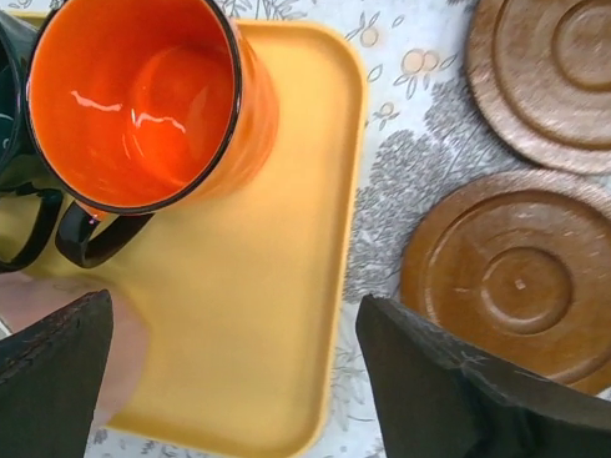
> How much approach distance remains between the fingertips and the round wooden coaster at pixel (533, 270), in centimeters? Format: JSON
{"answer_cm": 6.4}
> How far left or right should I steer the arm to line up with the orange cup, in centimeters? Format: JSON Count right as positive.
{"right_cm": -4.6}
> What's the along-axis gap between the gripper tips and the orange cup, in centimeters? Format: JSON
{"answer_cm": 15.7}
